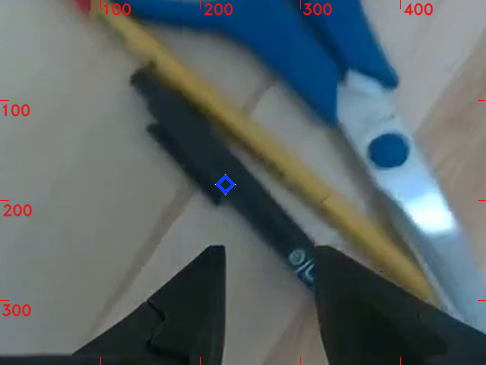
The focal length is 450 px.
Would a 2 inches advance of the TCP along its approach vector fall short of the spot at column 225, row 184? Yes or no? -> no
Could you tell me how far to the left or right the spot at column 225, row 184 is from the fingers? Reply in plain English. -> Around 0.4 inches to the left.
